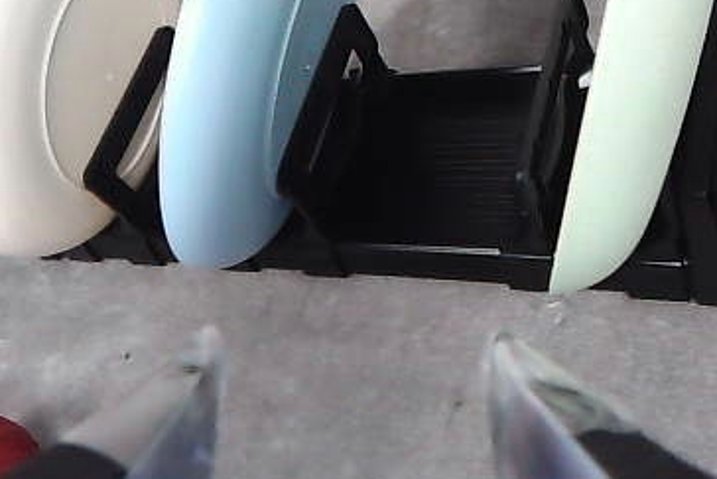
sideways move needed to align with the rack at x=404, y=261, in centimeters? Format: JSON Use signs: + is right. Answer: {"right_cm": 2}
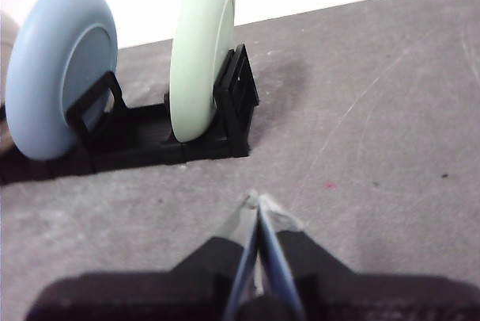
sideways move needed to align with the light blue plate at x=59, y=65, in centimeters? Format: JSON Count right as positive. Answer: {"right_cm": -18}
